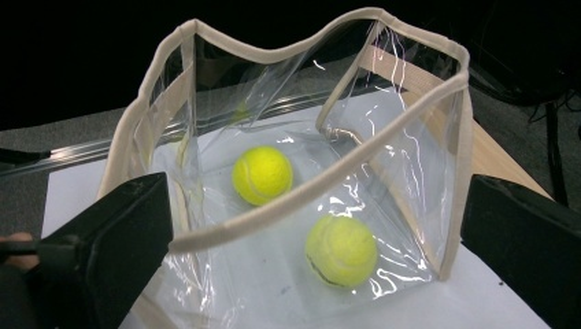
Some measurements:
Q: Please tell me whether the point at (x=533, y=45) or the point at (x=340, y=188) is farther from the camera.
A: The point at (x=533, y=45).
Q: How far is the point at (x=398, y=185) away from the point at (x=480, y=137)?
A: 179mm.
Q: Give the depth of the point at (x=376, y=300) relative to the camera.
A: 289mm.
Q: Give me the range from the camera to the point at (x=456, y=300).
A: 286mm.
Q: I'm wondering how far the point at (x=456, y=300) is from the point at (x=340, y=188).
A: 164mm.
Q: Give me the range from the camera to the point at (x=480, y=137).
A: 437mm.
